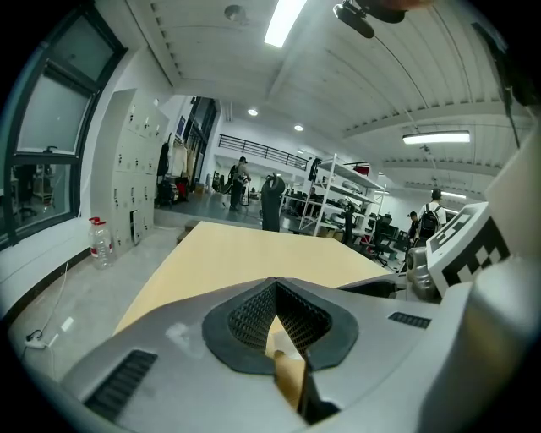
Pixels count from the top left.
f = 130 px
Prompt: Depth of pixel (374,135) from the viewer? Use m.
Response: 2.030 meters or so.

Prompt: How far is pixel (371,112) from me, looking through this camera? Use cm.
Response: Maybe 150.0 centimeters.

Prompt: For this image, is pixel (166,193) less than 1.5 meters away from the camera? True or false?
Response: False.

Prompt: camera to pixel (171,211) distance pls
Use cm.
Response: I'd estimate 200.4 centimeters.

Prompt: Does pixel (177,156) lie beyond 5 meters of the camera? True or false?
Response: False.

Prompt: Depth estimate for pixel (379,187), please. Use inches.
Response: It's about 97.7 inches away.

